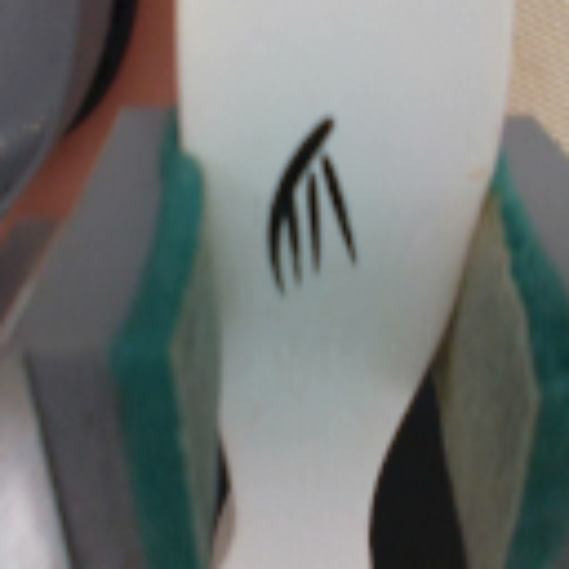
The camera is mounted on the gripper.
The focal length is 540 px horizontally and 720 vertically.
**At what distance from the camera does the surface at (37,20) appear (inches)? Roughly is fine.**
roughly 6 inches

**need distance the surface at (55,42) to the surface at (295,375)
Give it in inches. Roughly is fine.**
roughly 5 inches

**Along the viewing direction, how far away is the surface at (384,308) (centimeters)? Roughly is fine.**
roughly 7 centimeters

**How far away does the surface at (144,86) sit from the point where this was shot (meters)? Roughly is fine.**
roughly 0.18 meters

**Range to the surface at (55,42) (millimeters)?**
roughly 166 millimeters

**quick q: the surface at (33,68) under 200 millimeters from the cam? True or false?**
true

